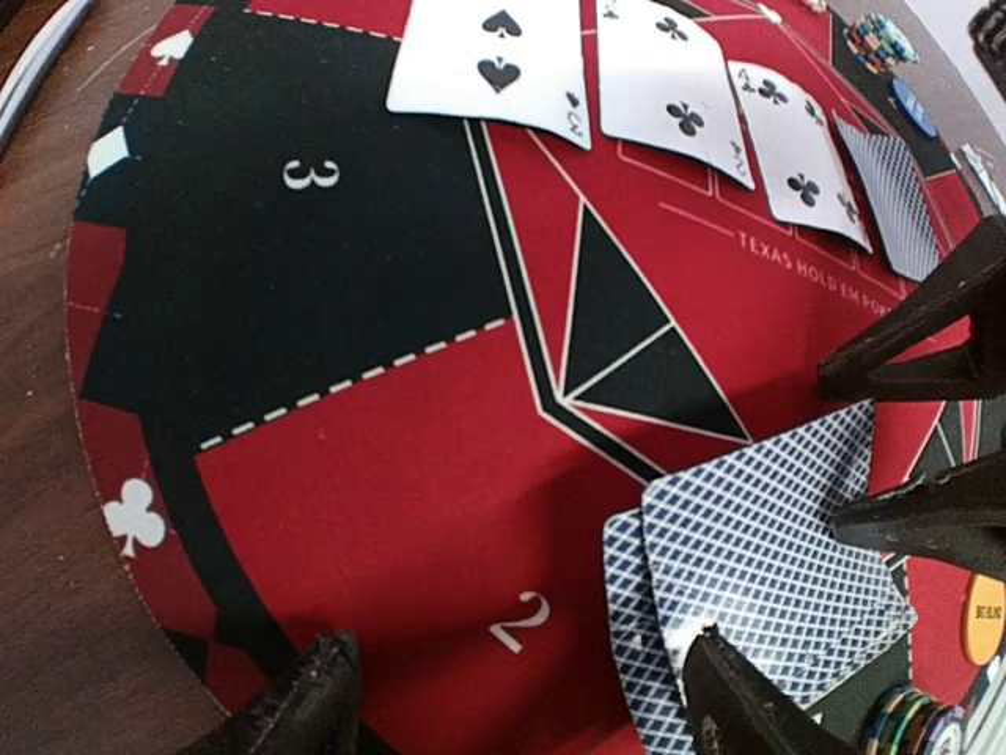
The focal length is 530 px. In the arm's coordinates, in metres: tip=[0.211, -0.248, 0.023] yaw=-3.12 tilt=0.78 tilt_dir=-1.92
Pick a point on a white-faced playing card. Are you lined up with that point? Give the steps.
White-faced playing card: at (477, 58)
Going straight down, the gripper lands at: (503, 652)
Error right in the image ≈ -0.013 m
Error up in the image ≈ 0.156 m
Image right, in the arm's axes = (cos(yaw), sin(yaw)) = (cos(-3.12), sin(-3.12)) = (-1.000, -0.022)
Image up, in the arm's axes = (-sin(yaw), cos(yaw)) = (0.022, -1.000)
Move = error right · image right + error up · image up = -0.013 · (-1.000, -0.022) + 0.156 · (0.022, -1.000) = (0.016, -0.156) m
Goal = tip + move = (0.211, -0.248) + (0.016, -0.156) = (0.227, -0.404) m
Distance to move = √(0.016² + (-0.156)²) = 0.157 m
Lined up (within 0.02 m)? 0.157 ≥ 0.02, so no
